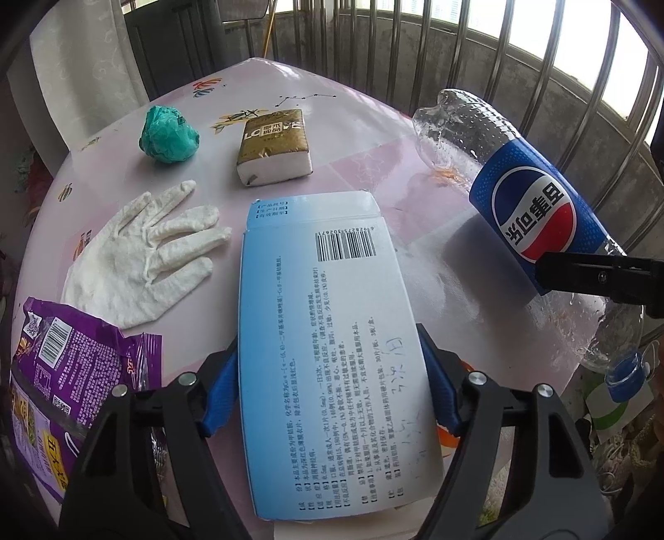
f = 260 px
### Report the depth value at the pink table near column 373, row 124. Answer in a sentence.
The camera is 23.1 centimeters from the pink table near column 373, row 124.

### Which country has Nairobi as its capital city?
Kenya

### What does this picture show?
It shows a gripper around a light-blue box on a pale pink table, with a glove, wrappers and a plastic bottle nearby.

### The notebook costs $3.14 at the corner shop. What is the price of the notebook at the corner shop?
The notebook costs $3.14.

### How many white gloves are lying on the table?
One glove

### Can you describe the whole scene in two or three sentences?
A black gripper with blue pads reaches over a pale pink table and surrounds a light-blue and white box covered in printed text. Around it are several other items, including a white glove, a purple wrapper, a crumpled green item, a small gold and white pack and a clear plastic bottle with a blue label. Metal bars and a grey wall are visible behind the table.

